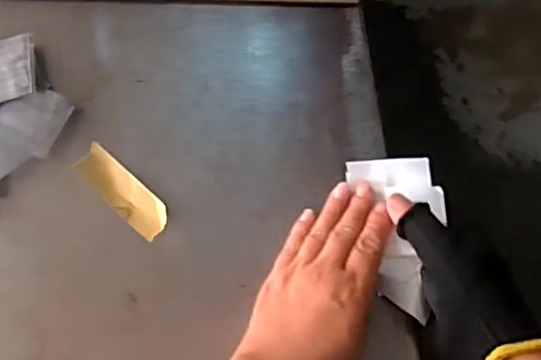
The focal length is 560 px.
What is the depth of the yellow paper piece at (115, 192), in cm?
45.2
